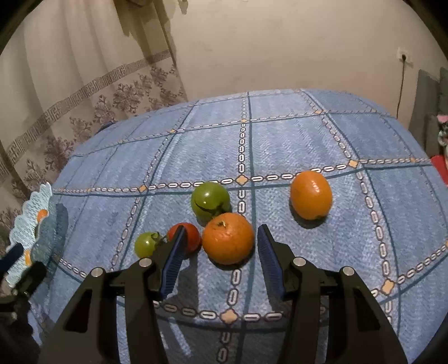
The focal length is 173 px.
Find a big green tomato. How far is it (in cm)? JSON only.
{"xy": [210, 200], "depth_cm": 13.7}
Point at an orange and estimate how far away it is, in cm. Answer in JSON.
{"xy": [227, 246], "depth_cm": 10.9}
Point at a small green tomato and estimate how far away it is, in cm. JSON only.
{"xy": [146, 244], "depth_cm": 12.4}
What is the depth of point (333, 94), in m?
0.274
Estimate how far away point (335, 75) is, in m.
0.675
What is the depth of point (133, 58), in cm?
56.5
